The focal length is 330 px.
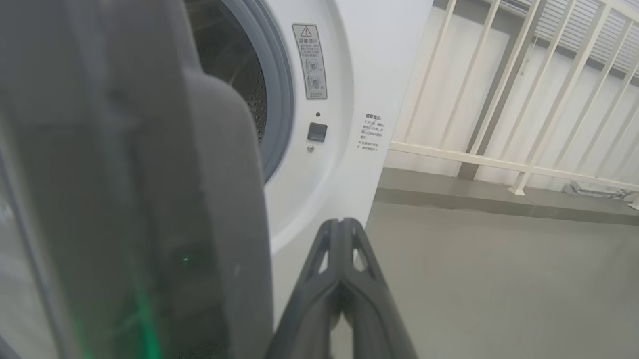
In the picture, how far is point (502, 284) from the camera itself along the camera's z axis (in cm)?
100.9

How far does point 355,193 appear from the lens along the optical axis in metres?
0.45

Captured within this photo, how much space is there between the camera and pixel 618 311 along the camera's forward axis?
3.209 feet

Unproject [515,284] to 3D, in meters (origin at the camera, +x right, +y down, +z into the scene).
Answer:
(0.645, 0.348, 1.021)

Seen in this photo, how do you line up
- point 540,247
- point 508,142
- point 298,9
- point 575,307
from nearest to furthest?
point 298,9 < point 575,307 < point 540,247 < point 508,142

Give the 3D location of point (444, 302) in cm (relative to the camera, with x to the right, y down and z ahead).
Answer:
(34.5, 34.3, 87.6)

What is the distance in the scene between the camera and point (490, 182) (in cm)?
174.5

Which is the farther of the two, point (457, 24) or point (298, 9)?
point (457, 24)

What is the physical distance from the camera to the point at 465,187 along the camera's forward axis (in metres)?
1.60

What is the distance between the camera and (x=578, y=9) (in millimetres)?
1303

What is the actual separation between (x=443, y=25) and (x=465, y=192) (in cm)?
75.3

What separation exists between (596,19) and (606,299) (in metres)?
1.14

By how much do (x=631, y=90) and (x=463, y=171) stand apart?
0.90m

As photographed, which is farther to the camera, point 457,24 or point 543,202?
point 543,202

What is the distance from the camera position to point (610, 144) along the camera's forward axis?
161.3cm

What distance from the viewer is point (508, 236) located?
132.6 cm

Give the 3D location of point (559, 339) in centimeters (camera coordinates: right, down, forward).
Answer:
(65.0, 43.5, 81.5)

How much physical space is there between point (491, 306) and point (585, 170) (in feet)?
4.27

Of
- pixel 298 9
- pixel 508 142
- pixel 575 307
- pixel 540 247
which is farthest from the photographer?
pixel 508 142

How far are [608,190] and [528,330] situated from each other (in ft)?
5.17

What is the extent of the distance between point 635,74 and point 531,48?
0.59 m

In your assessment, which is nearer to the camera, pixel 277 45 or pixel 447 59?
pixel 277 45

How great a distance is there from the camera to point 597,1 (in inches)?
49.28
